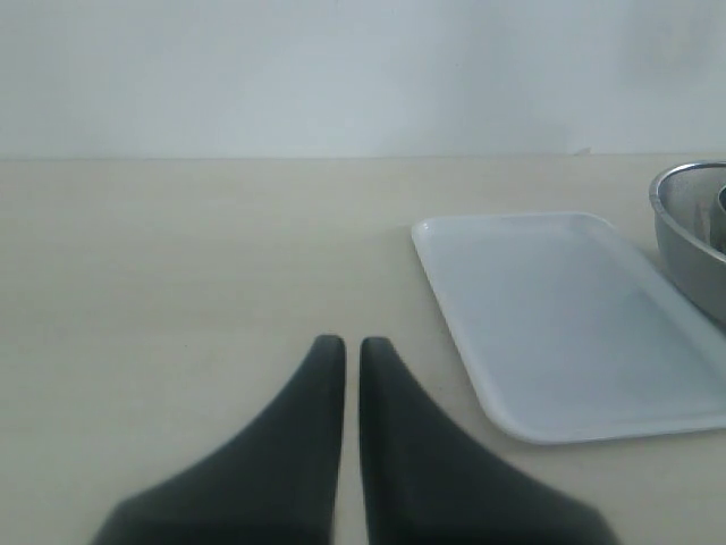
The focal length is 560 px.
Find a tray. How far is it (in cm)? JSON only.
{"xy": [581, 346], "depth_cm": 39.6}
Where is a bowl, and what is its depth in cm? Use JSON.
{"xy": [684, 192], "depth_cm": 48.1}
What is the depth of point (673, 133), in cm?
70.7
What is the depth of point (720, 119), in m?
0.70
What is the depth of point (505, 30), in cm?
61.8
